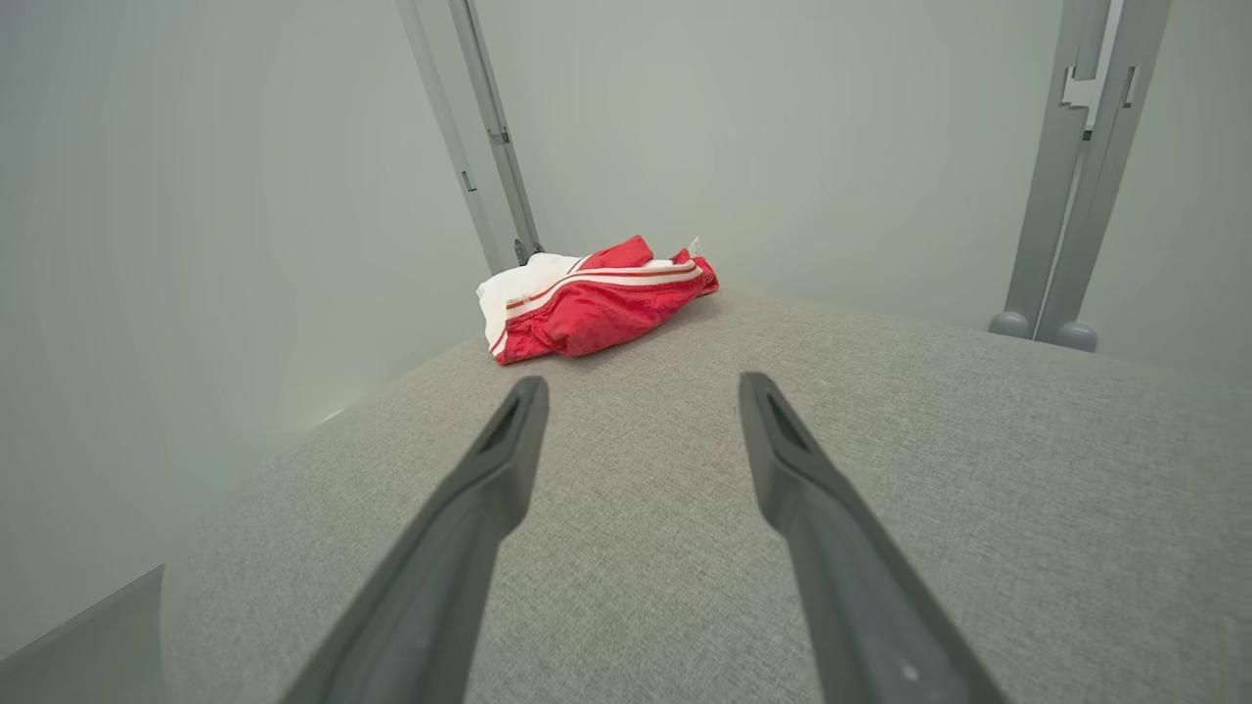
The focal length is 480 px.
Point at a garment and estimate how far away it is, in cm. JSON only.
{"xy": [567, 306], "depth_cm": 37.3}
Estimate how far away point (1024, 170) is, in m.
0.499
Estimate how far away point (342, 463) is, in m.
0.349
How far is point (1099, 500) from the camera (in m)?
0.199
